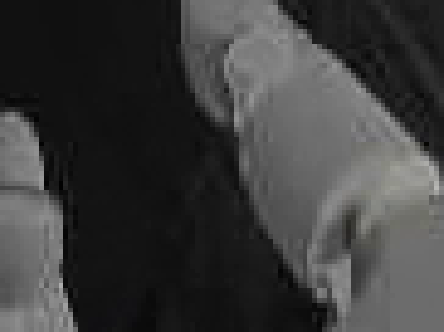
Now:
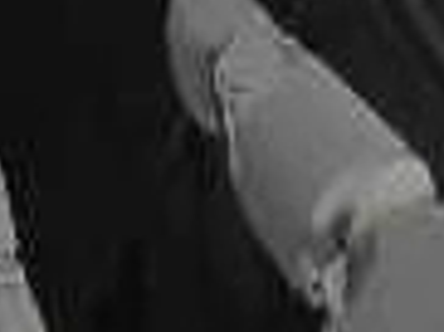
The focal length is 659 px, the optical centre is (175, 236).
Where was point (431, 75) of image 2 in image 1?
[441, 138]
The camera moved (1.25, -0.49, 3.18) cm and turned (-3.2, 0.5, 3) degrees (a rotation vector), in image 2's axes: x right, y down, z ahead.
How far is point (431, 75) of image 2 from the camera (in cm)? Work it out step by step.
In image 1: (441, 138)
Lens distortion: too large to triangulate
Depth by eye ≈ 84.0 cm
